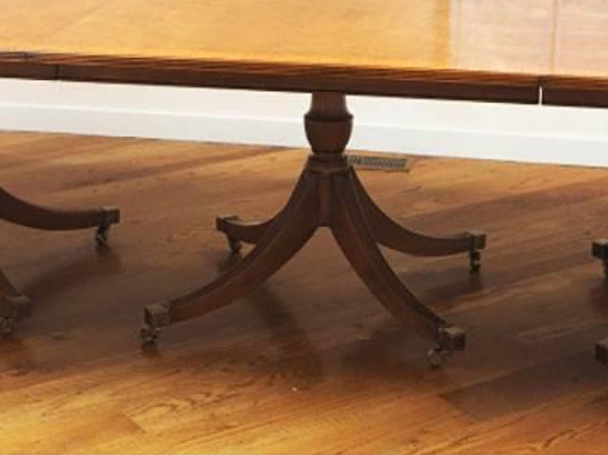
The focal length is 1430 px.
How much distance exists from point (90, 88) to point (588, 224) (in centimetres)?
151

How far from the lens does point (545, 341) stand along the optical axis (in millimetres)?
2751

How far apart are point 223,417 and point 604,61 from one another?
2.88 ft

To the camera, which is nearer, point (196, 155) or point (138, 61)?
point (138, 61)

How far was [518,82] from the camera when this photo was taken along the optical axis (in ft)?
7.03

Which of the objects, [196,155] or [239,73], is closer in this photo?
[239,73]

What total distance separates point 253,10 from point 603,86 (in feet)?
2.24

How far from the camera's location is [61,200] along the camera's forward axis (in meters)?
3.50

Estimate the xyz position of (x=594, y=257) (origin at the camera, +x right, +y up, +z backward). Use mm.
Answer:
(630, -64, -3101)

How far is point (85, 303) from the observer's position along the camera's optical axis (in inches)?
115

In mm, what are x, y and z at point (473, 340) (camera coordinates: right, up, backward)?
(325, -216, -2758)

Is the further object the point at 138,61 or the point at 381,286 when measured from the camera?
the point at 381,286

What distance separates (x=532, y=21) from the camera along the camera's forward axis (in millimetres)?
2457

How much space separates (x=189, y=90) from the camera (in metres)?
4.04

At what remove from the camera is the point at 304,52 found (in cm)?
224

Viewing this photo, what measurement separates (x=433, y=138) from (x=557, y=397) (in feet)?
4.71

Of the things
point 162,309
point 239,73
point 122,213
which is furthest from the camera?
point 122,213

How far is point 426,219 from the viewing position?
337cm

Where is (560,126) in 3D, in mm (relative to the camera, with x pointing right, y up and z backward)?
(684, 270, -3792)

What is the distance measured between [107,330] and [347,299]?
0.49 m

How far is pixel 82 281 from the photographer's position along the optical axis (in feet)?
9.93

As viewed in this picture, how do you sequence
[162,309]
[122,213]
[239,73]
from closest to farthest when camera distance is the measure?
1. [239,73]
2. [162,309]
3. [122,213]

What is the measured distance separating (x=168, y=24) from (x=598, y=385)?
100 centimetres
